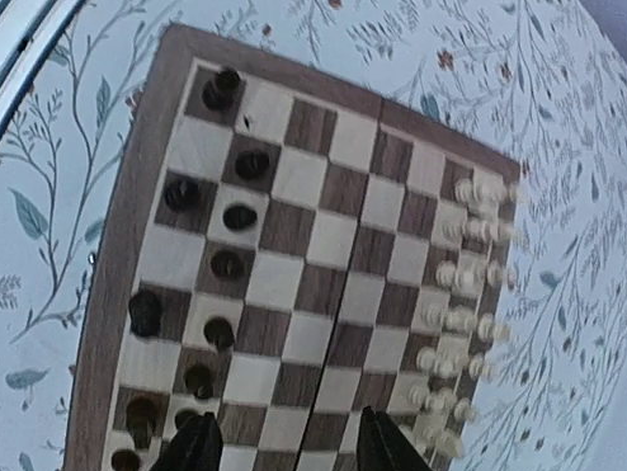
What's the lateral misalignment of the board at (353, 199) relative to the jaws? About 0.043m right, I think.
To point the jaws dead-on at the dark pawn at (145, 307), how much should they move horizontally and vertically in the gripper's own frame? Move the gripper 0.073m left and 0.052m down.
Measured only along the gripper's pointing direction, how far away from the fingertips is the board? 0.177m forward.
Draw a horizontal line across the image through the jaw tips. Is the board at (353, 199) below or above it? The board at (353, 199) appears above the jaw tips in the image.
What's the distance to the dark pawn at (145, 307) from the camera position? 0.218m or so.
